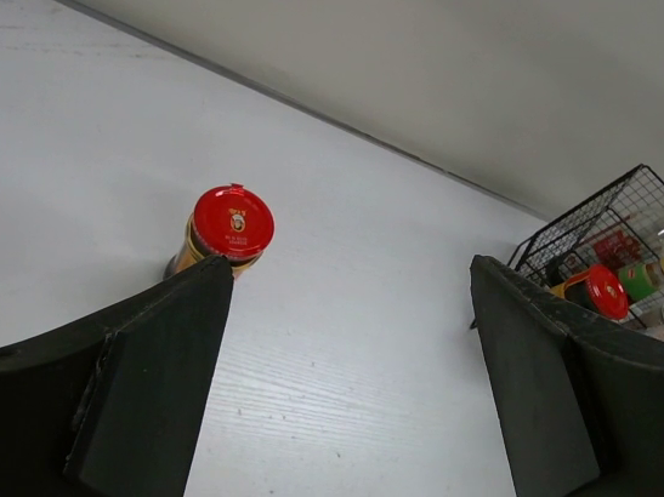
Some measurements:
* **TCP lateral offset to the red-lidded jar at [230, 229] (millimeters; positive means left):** 102
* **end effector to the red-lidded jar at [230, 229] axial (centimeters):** 14.2
